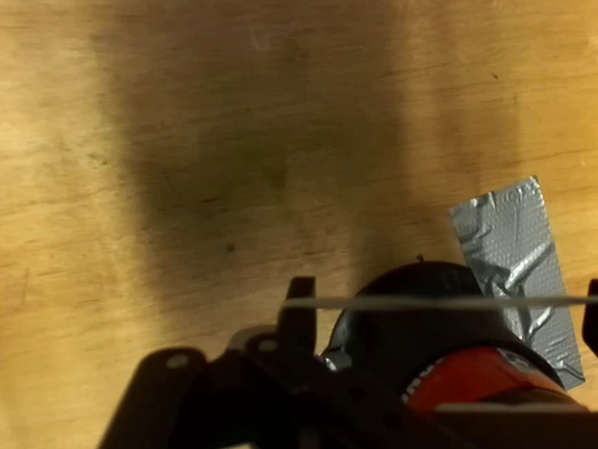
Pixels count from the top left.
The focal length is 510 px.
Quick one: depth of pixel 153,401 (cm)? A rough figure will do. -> Roughly 10 centimetres.
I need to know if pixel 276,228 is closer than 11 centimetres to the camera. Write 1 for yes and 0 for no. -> 0
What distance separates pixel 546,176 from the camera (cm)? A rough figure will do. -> I'd estimate 25 centimetres.
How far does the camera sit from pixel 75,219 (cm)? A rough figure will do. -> About 24 centimetres.
